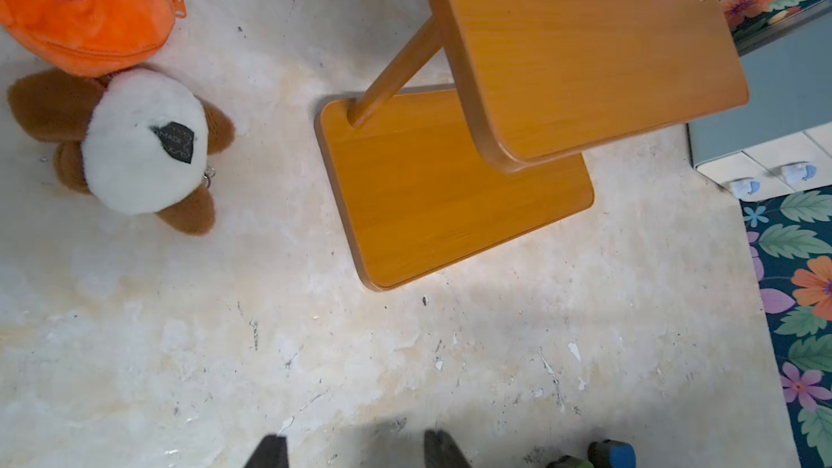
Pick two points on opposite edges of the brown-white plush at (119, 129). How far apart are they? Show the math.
Real size ≈ 6.7 cm
Edges: (98, 197), (139, 68)
Size in the image = sqrt((139 - 98)^2 + (197 - 68)^2) = 135 px
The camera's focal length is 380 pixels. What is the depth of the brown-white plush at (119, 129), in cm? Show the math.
Distance = focal length * real size / size in the image = 380 * 6.7 / 135 = 18.9 cm
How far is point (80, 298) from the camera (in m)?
0.196
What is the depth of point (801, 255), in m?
0.585
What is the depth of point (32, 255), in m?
0.191
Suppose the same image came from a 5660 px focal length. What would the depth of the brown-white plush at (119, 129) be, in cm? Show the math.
Distance = focal length * real size / size in the image = 5660 * 6.7 / 135 = 280.9 cm
